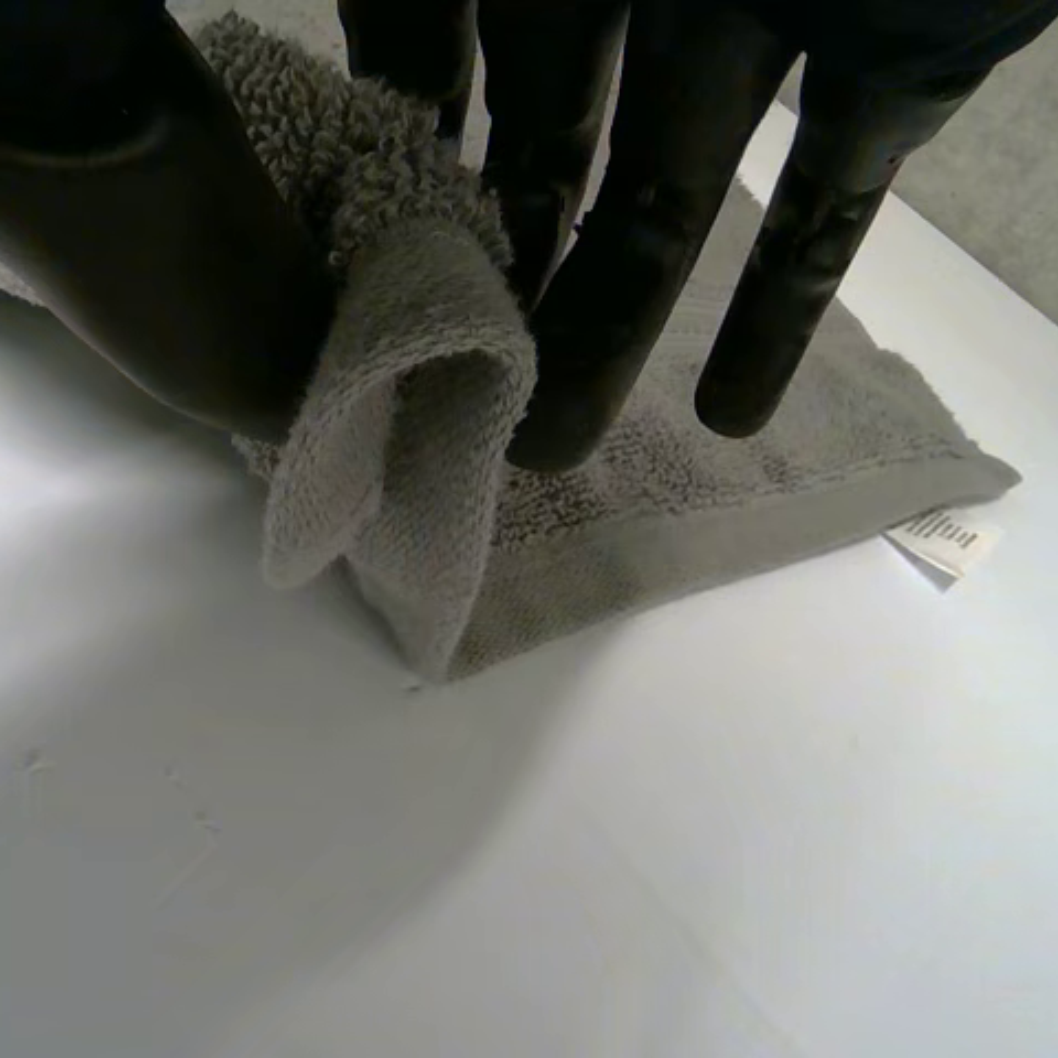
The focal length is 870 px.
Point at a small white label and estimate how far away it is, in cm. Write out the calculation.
Location: (946, 543)
Edge pixels: (919, 516), (967, 565)
Apparent span = sqrt((967 - 919)**2 + (565 - 516)**2) = 69 px
Physical span ~ 2.0 cm
Distance from the camera = focal length * physical span / apparent span = 870 * 2.0 / 69 = 25.2 cm
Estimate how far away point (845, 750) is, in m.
0.19
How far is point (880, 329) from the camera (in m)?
0.38
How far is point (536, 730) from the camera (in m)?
0.16
